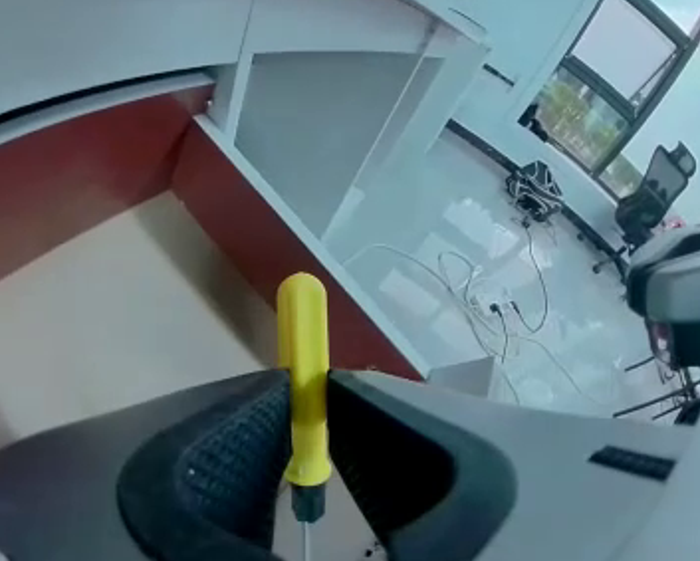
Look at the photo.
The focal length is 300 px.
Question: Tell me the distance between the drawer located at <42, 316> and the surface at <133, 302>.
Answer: 0.072 m

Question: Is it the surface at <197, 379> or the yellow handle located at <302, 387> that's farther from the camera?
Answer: the surface at <197, 379>

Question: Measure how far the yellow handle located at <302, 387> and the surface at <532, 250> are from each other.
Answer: 2.077 m

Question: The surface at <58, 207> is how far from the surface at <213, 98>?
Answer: 0.137 m

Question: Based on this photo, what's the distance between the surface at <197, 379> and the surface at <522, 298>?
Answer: 1.592 m

